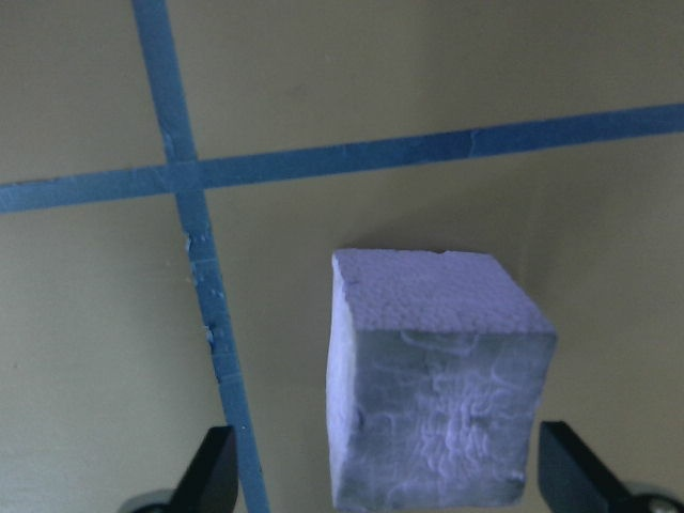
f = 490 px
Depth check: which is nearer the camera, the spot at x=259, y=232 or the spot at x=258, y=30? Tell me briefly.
The spot at x=258, y=30, I think.
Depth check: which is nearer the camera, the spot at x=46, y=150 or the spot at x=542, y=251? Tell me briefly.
The spot at x=46, y=150, I think.
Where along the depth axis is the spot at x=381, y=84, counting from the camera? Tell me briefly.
Somewhere near 16.1 centimeters.
